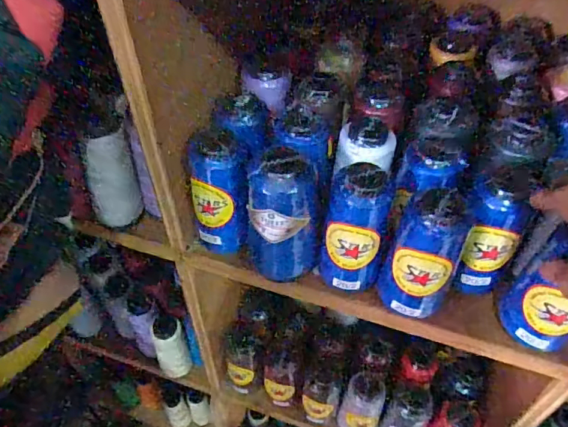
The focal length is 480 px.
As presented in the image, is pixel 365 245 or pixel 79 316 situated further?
pixel 79 316

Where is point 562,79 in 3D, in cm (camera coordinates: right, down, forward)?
(24.2, -11.6, 41.5)

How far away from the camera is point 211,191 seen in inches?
14.60

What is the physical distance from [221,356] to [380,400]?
0.21m

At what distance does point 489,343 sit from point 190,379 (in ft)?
1.42

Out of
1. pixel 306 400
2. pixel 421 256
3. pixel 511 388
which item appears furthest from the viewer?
pixel 306 400

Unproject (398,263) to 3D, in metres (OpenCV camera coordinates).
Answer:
(0.083, 0.036, 0.346)

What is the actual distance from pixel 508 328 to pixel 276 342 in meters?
0.32

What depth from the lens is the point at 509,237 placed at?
0.34m

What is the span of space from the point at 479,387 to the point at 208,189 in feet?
1.36

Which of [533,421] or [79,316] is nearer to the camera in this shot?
[533,421]

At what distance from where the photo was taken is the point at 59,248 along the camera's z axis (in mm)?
423

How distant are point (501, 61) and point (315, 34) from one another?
0.572 feet

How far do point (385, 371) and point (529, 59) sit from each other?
384 mm

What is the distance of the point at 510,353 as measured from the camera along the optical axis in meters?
0.38

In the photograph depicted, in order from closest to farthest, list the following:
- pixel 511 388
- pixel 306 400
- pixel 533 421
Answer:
1. pixel 533 421
2. pixel 511 388
3. pixel 306 400

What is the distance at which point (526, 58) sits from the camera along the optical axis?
17.54 inches

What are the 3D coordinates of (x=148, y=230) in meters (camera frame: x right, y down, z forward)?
(-0.129, 0.016, 0.453)

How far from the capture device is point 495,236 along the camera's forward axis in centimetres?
34.5

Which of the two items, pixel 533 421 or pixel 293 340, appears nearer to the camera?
pixel 533 421

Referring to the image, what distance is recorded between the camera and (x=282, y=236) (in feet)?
1.16

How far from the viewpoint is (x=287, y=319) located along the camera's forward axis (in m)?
0.61

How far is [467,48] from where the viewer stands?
1.505 ft
